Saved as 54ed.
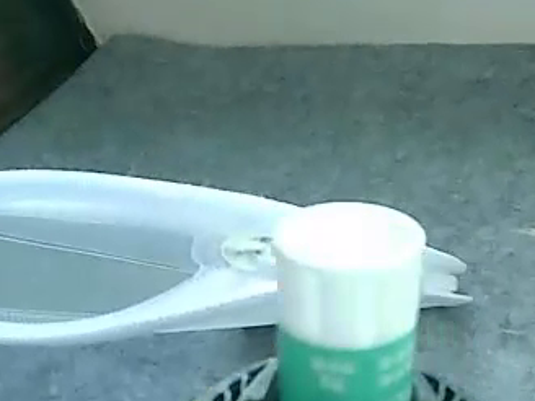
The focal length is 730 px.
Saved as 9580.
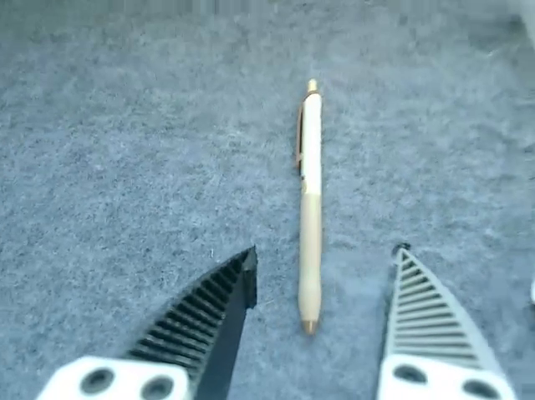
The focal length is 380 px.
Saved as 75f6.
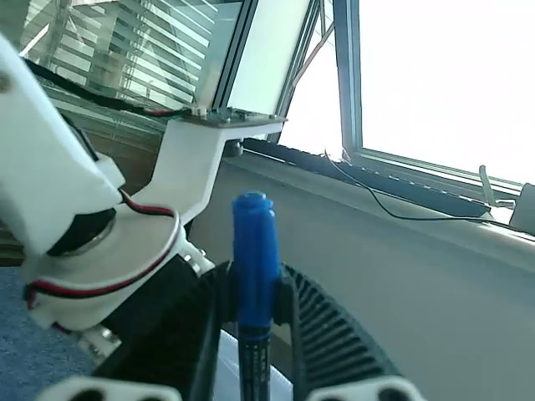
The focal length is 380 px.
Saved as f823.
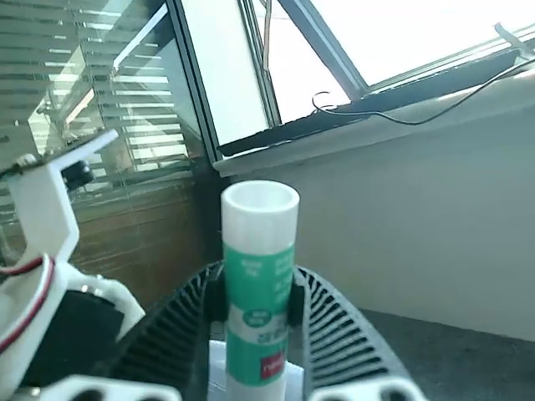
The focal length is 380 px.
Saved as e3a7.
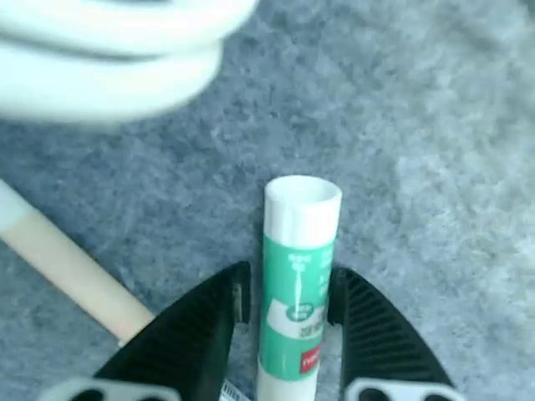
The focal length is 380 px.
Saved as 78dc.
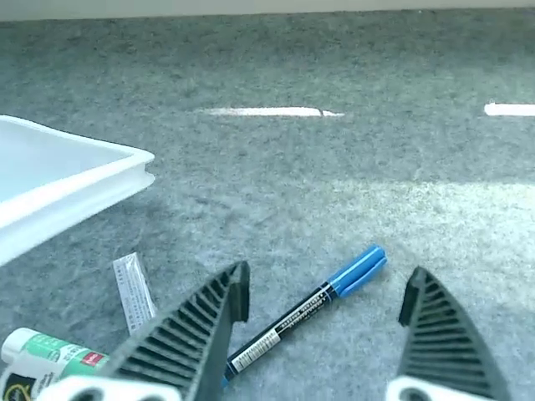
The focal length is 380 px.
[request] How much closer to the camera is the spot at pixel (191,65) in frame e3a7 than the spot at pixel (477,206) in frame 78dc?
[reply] 15.5 centimeters.
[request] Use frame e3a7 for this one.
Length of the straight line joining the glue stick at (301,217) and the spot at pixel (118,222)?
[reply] 5.6 centimeters.
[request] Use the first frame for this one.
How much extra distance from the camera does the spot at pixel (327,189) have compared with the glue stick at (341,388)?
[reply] 32.6 centimeters.
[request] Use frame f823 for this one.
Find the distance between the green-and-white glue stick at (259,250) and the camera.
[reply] 10.6 centimeters.
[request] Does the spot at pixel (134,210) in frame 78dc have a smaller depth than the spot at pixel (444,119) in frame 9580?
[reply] No.
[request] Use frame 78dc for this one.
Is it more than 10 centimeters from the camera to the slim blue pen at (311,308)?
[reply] Yes.
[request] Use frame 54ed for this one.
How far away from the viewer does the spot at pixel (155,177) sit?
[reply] 52.3 centimeters.
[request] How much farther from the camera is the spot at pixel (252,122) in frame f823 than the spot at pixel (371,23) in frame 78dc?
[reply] 39.1 centimeters.
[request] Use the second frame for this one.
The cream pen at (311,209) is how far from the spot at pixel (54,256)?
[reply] 15.2 centimeters.
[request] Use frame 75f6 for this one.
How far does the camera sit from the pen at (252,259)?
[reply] 11.7 centimeters.
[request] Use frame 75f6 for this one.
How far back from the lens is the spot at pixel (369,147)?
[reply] 100.9 centimeters.
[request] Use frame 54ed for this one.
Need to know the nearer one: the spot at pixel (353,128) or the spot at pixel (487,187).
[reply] The spot at pixel (487,187).
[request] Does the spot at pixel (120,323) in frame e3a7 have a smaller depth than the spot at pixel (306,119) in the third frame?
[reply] Yes.
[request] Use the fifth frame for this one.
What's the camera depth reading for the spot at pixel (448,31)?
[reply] 8.9 centimeters.
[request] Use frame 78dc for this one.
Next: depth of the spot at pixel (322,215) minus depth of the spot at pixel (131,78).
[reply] -10.6 centimeters.
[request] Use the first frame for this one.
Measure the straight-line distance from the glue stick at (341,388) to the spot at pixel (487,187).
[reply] 29.0 centimeters.
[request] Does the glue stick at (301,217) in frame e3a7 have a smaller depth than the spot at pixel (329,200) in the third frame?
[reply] Yes.
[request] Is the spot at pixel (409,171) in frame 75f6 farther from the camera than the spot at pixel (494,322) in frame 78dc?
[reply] Yes.
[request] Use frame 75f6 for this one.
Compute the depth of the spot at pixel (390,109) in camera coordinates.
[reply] 91.6 centimeters.
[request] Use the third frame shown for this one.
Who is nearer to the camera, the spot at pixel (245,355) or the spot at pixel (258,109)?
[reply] The spot at pixel (245,355).
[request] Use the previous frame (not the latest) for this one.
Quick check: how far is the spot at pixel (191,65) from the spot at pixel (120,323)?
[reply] 8.3 centimeters.
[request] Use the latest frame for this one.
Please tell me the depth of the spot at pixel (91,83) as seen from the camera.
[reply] 35.7 centimeters.
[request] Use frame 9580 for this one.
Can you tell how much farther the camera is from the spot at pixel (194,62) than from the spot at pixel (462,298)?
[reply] 9.1 centimeters.
